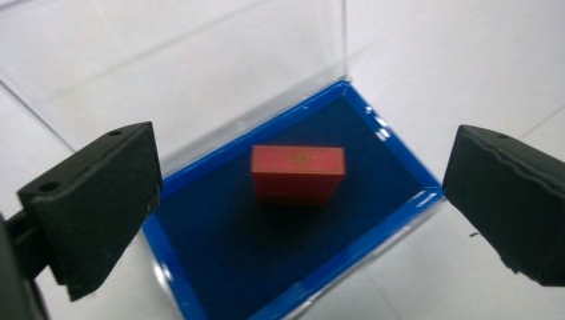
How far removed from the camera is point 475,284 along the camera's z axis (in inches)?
5.52

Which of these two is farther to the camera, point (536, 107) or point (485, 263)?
point (536, 107)

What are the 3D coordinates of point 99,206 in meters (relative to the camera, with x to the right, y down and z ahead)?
(-0.040, 0.010, 0.062)

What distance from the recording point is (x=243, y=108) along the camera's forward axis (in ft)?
0.583

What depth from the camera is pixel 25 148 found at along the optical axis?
16.4 centimetres

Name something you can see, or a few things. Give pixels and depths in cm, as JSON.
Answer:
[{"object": "blue tray", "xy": [400, 220], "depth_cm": 13.7}]

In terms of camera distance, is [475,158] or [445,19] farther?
[445,19]

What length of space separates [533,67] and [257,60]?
18.7 centimetres

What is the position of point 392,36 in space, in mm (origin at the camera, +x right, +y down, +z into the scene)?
(78, -88, 204)

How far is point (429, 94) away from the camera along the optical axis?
0.185 m

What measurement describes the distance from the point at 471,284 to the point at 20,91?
0.278 metres

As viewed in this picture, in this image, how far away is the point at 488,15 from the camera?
0.705 ft

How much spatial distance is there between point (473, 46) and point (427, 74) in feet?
0.152

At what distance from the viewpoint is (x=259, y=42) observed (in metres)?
0.199

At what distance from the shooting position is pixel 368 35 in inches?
8.03

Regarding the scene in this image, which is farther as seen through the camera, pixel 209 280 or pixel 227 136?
pixel 227 136

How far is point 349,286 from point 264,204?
57mm

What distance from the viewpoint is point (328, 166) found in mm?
104
